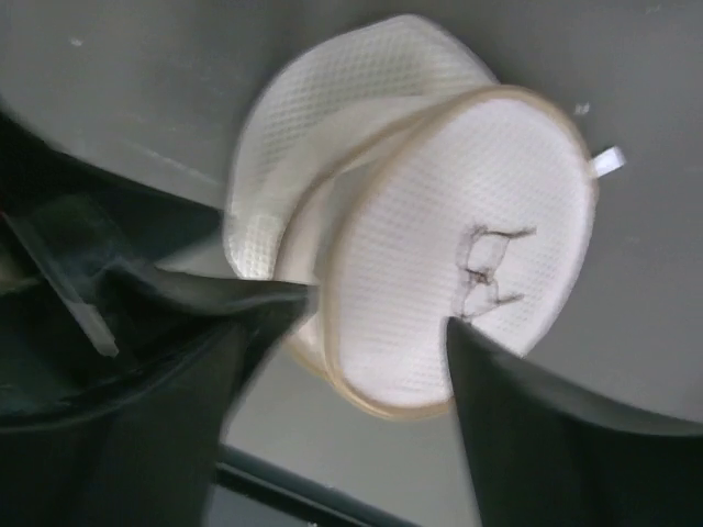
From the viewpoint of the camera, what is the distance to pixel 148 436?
77mm

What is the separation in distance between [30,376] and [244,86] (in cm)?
18.2

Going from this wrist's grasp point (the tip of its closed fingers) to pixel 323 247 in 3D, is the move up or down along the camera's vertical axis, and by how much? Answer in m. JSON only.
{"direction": "up", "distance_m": 0.028}

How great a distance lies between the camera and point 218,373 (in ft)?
0.388

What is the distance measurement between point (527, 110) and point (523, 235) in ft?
0.191

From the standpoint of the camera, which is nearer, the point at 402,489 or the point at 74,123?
the point at 74,123

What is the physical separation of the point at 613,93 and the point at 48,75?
310 mm

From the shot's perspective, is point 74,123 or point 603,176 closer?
point 603,176

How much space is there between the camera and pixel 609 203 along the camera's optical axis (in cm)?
23.4

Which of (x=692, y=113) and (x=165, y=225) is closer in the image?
(x=165, y=225)

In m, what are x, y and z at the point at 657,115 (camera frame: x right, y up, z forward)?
(0.156, 0.077, 0.217)

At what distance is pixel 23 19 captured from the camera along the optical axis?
237mm

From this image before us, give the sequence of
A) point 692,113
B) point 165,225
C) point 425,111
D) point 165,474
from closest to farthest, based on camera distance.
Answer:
point 165,474
point 425,111
point 165,225
point 692,113

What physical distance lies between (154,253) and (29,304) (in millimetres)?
77

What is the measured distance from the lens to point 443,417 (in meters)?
0.291

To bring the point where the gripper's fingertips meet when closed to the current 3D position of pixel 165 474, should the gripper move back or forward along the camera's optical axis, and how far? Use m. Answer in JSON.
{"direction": "back", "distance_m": 0.064}

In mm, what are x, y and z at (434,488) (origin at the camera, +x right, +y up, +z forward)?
(61, -162, 312)

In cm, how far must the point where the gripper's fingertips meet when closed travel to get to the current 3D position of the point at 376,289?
4.7

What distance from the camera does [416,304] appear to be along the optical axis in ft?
0.670

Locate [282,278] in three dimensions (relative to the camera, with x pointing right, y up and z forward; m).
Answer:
(-0.030, -0.005, 0.190)

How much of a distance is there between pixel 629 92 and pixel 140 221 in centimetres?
24.2

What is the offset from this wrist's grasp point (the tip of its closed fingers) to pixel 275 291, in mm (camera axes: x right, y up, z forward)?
(-25, 11, 11)

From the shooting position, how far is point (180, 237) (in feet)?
0.655

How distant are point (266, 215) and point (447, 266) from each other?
0.097 meters

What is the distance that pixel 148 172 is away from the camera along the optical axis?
0.846 ft

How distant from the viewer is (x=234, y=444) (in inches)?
12.61

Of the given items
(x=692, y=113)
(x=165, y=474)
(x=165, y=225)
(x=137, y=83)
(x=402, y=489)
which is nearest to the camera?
(x=165, y=474)
